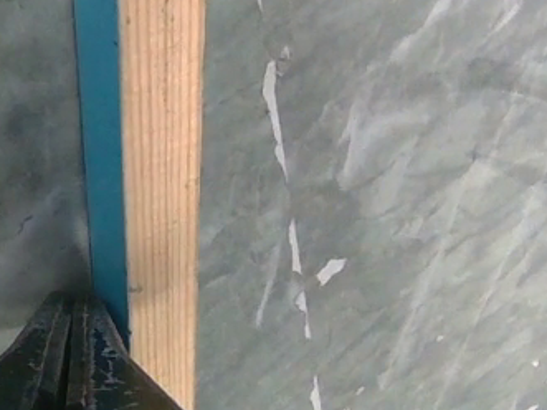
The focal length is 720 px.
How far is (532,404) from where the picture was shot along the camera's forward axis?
0.943 feet

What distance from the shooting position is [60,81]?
0.12 meters

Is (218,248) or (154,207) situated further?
(218,248)

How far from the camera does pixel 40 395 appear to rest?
0.280 ft

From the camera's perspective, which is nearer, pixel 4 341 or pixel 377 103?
pixel 4 341

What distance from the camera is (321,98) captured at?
0.16 meters

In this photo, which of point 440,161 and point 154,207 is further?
point 440,161

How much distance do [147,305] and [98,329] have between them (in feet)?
0.11

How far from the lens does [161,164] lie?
0.437 feet

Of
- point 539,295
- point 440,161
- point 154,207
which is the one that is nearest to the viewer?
point 154,207

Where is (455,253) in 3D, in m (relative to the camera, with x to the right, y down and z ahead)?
(0.048, 0.013, 0.211)

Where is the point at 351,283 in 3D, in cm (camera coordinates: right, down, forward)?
(1.9, 2.0, 19.4)

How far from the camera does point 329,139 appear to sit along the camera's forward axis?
0.16m

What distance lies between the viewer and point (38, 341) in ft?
0.34

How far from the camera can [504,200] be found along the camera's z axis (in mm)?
210

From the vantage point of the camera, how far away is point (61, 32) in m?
0.12

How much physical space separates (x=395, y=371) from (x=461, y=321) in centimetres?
2.5

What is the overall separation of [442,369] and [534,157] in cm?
7.4

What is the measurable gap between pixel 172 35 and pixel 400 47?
58 mm

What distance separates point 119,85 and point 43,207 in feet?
0.10

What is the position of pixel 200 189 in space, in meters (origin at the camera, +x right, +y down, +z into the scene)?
(-0.016, -0.003, 0.150)

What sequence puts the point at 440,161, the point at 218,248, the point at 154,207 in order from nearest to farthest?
the point at 154,207, the point at 218,248, the point at 440,161

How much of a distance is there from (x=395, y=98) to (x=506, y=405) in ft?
0.51
